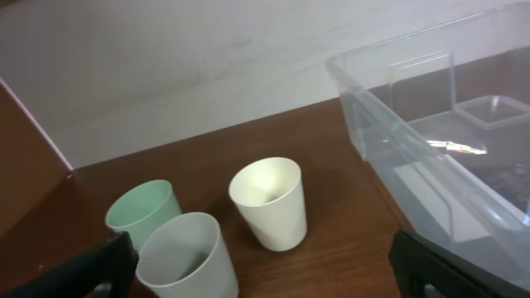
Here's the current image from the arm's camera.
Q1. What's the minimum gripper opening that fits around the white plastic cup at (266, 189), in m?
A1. My estimate is 0.06 m.

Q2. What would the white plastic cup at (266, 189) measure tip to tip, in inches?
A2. Probably 4 in.

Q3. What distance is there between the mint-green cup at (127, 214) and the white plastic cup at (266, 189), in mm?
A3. It's about 172 mm.

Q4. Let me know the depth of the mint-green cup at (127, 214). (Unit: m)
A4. Looks like 0.33 m.

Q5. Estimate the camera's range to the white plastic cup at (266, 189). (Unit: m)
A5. 0.32 m.

